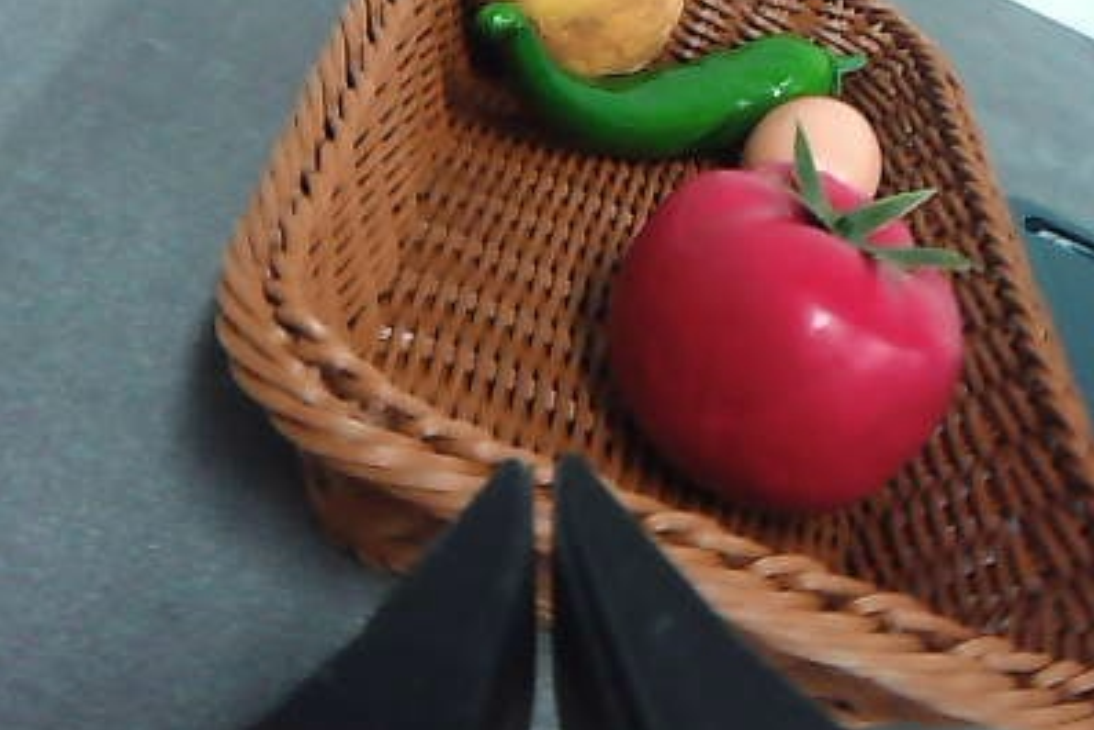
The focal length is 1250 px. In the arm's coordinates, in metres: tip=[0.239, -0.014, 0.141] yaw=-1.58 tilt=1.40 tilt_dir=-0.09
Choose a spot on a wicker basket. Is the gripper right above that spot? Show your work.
Wicker basket: pixel (422, 254)
Going straight down, the gripper lands: below the image
Gap right in the image ≈ 0.008 m
Gap up in the image ≈ 0.175 m
Image right, in the arm's axes = (cos(yaw), sin(yaw)) = (cos(-1.58), sin(-1.58)) = (-0.009, -1.000)
Image up, in the arm's axes = (-sin(yaw), cos(yaw)) = (1.000, -0.009)
Move = gap right * image right + gap up * image up = 0.008 * (-0.009, -1.000) + 0.175 * (1.000, -0.009) = (0.175, -0.010) m
New position = tip + move = (0.239, -0.014) + (0.175, -0.010) = (0.414, -0.024) m
Distance to move = sqrt(0.175^2 + (-0.010)^2) = 0.175 m
Lined up (within 0.02 m)? 0.175 >= 0.02, so no
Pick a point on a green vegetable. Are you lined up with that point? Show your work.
Green vegetable: pixel (693, 108)
Going straight down, the gripper lands: below the image
Gap right in the image ≈ 0.081 m
Gap up in the image ≈ 0.260 m
Image right, in the arm's axes = (cos(yaw), sin(yaw)) = (cos(-1.58), sin(-1.58)) = (-0.009, -1.000)
Image up, in the arm's axes = (-sin(yaw), cos(yaw)) = (1.000, -0.009)
Move = gap right * image right + gap up * image up = 0.081 * (-0.009, -1.000) + 0.260 * (1.000, -0.009) = (0.259, -0.083) m
New position = tip + move = (0.239, -0.014) + (0.259, -0.083) = (0.498, -0.097) m
Distance to move = sqrt(0.259^2 + (-0.083)^2) = 0.272 m
Lined up (within 0.02 m)? 0.272 >= 0.02, so no
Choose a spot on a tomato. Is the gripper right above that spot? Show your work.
Tomato: pixel (789, 359)
Going straight down, the gripper lands: below the image
Gap right in the image ≈ 0.073 m
Gap up in the image ≈ 0.108 m
Image right, in the arm's axes = (cos(yaw), sin(yaw)) = (cos(-1.58), sin(-1.58)) = (-0.009, -1.000)
Image up, in the arm's axes = (-sin(yaw), cos(yaw)) = (1.000, -0.009)
Move = gap right * image right + gap up * image up = 0.073 * (-0.009, -1.000) + 0.108 * (1.000, -0.009) = (0.107, -0.074) m
New position = tip + move = (0.239, -0.014) + (0.107, -0.074) = (0.346, -0.088) m
Distance to move = sqrt(0.107^2 + (-0.074)^2) = 0.130 m
Lined up (within 0.02 m)? 0.130 >= 0.02, so no
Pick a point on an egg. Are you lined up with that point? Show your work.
Egg: pixel (844, 144)
Going straight down, the gripper lands: below the image
Gap right in the image ≈ 0.126 m
Gap up in the image ≈ 0.249 m
Image right, in the arm's axes = (cos(yaw), sin(yaw)) = (cos(-1.58), sin(-1.58)) = (-0.009, -1.000)
Image up, in the arm's axes = (-sin(yaw), cos(yaw)) = (1.000, -0.009)
Move = gap right * image right + gap up * image up = 0.126 * (-0.009, -1.000) + 0.249 * (1.000, -0.009) = (0.248, -0.128) m
New position = tip + move = (0.239, -0.014) + (0.248, -0.128) = (0.487, -0.142) m
Distance to move = sqrt(0.248^2 + (-0.128)^2) = 0.279 m
Lined up (within 0.02 m)? 0.279 >= 0.02, so no
